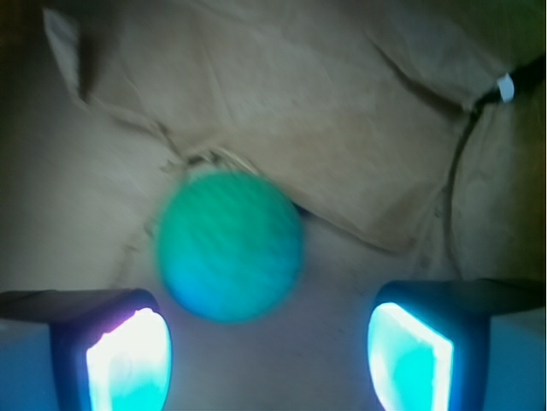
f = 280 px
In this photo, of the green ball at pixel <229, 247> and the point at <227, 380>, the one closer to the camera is the green ball at pixel <229, 247>.
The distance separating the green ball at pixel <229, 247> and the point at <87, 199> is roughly 7 centimeters.
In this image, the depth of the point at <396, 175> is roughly 9 centimeters.
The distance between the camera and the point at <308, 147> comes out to 10 centimeters.
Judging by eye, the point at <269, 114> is 10 centimeters from the camera.
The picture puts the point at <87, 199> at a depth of 10 centimeters.
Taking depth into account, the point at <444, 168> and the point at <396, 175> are 2 centimeters apart.
